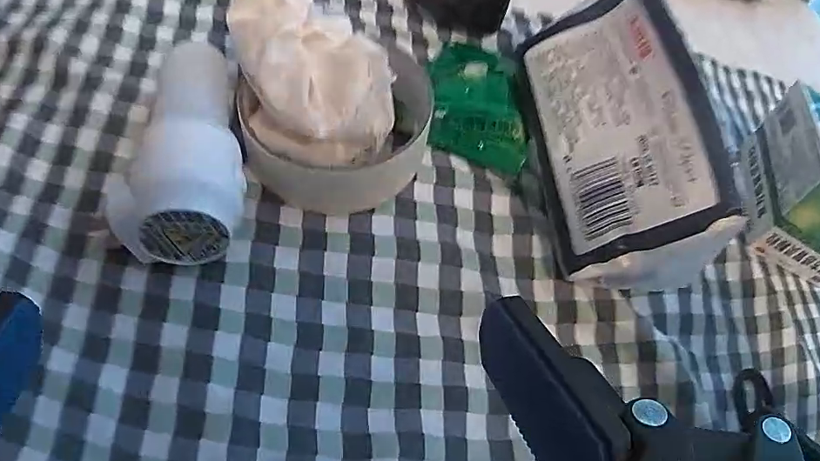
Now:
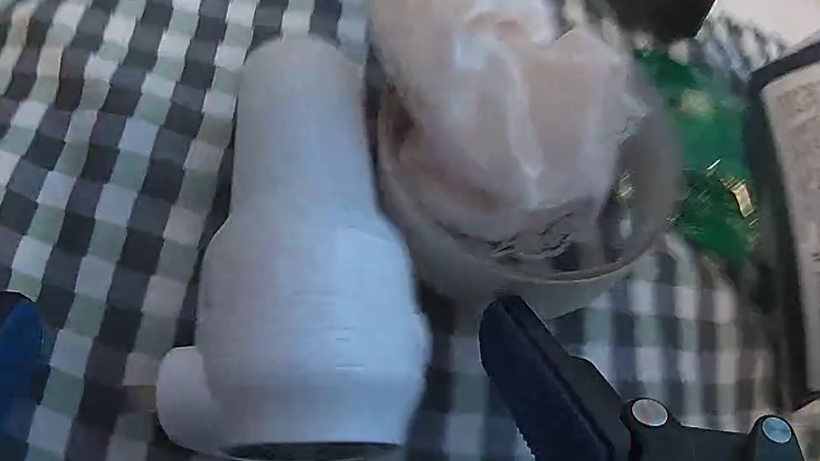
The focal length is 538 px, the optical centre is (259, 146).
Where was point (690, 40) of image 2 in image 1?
[499, 33]
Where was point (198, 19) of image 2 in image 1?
[139, 38]
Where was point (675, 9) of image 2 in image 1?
[480, 11]
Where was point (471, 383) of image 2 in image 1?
[289, 231]
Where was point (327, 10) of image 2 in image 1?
[219, 29]
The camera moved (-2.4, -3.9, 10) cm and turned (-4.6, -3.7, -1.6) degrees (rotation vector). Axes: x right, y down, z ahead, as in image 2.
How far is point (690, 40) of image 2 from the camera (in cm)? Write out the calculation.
Match in image 1: (499, 33)
Lens distortion: too large to triangulate
Depth ≈ 17.5 cm
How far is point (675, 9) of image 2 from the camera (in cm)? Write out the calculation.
Match in image 1: (480, 11)
Lens distortion: too large to triangulate
Depth ≈ 16.4 cm
